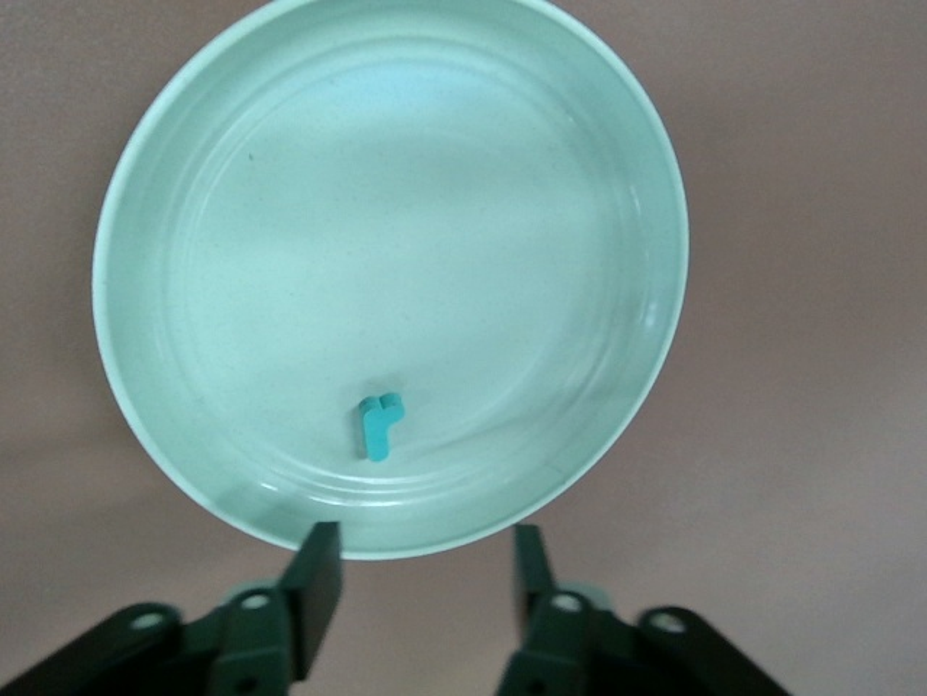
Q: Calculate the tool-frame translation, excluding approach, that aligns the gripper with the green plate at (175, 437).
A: left by 8.3 cm, up by 2.9 cm
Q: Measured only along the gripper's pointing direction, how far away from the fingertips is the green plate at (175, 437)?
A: about 2.1 cm
